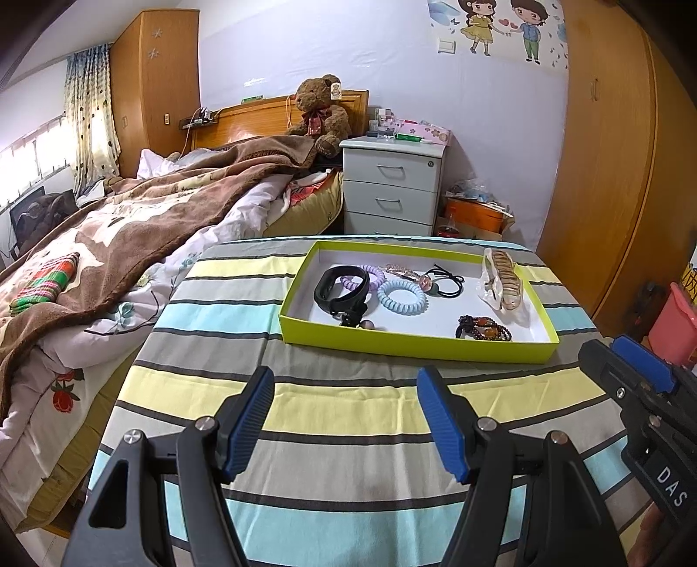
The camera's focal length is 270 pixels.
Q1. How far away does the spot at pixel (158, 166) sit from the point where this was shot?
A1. 1317mm.

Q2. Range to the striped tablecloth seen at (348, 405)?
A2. 201mm.

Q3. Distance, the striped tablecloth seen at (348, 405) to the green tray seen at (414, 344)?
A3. 75mm.

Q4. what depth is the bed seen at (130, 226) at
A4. 579mm.

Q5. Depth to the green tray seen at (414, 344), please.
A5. 222mm.

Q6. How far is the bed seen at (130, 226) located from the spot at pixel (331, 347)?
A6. 750mm.

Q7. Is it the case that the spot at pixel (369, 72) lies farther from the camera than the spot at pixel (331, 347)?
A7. Yep.

